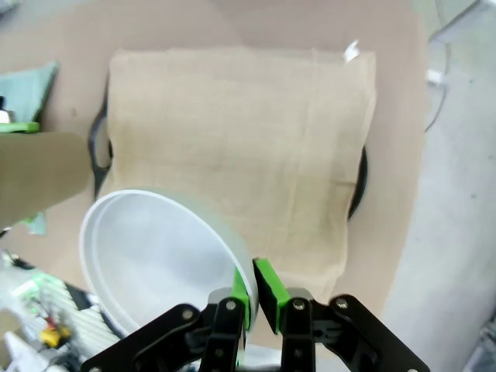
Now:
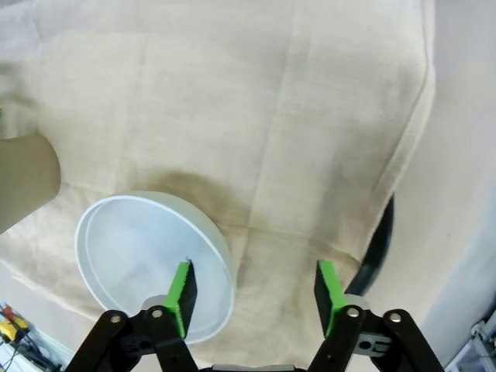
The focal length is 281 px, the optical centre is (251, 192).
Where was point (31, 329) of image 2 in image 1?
[74, 336]
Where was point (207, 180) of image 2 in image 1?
[275, 151]
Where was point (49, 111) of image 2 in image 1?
[175, 119]
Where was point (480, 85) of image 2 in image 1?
[404, 94]
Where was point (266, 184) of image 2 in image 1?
[305, 151]
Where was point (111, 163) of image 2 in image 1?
[220, 147]
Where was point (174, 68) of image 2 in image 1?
[258, 98]
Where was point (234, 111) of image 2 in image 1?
[288, 117]
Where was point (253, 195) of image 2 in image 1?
[299, 157]
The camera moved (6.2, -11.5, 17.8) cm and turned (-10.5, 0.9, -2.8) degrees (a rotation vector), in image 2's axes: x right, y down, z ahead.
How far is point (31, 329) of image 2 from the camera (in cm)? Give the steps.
Same point in image 1: (74, 336)
Lens distortion: too large to triangulate
Depth ≈ 60.9 cm
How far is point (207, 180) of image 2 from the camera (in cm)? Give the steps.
Same point in image 1: (275, 151)
Lens distortion: small
Without the rotation = (275, 151) rotated by (10.5, -0.9, 2.8) degrees = (275, 98)
Parallax in y = 98 − 180 = -82 px
Pixels from centre = 98 − 192 = -94 px
Depth = (focal length × move down − pixels from centre × move ahead) / parallax = (281 × (-11.5) − (-94) × 17.8) / (-82) = (-3231.5 − (-1673.2)) / (-82) = -1558.3 / (-82) = 19.0 cm
